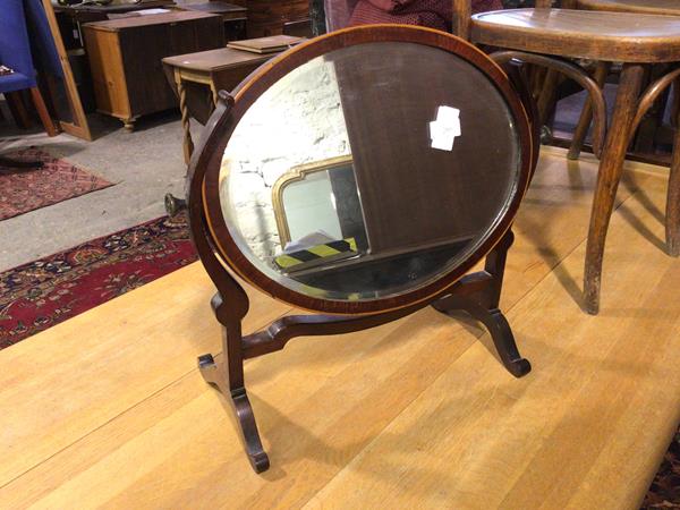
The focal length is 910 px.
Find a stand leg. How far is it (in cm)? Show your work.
Location: (235, 388)
Edge pixels: (214, 297), (260, 472)
Span in pixels = √((260 − 214)² + (472 − 297)²) = 181 px
True span ≈ 25.6 cm
Depth = focal length × true span ÷ span in pixels = 910 × 25.6 ÷ 181 = 128.7 cm
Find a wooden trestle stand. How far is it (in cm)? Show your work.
Location: (357, 312)
Edge pixels: (201, 356), (517, 94)
Span in pixels = √((517 − 201)² + (356 − 94)²) = 410 px
True span ≈ 58.0 cm
Depth = focal length × true span ÷ span in pixels = 910 × 58.0 ÷ 410 = 128.7 cm
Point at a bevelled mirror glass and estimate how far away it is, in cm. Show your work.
Location: (368, 171)
Edge pixels: (226, 223), (511, 117)
Span in pixels = √((511 − 226)² + (223 − 117)²) = 304 px
True span ≈ 41.9 cm
Depth = focal length × true span ÷ span in pixels = 910 × 41.9 ÷ 304 = 125.4 cm
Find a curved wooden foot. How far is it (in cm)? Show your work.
Location: (239, 411)
Edge pixels: (206, 355), (268, 468)
Span in pixels = √((268 − 206)² + (468 − 355)²) = 129 px
True span ≈ 18.3 cm
Depth = focal length × true span ÷ span in pixels = 910 × 18.3 ÷ 129 = 129.1 cm
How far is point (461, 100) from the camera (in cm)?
125.8
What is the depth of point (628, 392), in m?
1.384
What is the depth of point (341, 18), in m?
1.879
